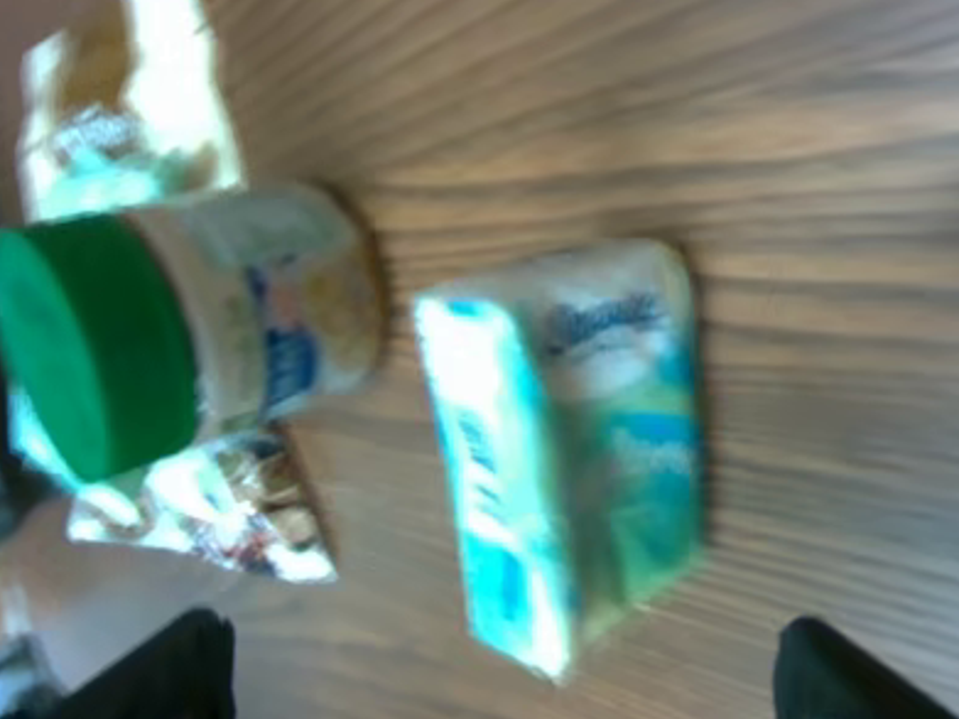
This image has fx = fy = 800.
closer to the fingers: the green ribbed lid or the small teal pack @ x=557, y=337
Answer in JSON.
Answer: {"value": "small teal pack"}
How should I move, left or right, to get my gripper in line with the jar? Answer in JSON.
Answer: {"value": "left"}
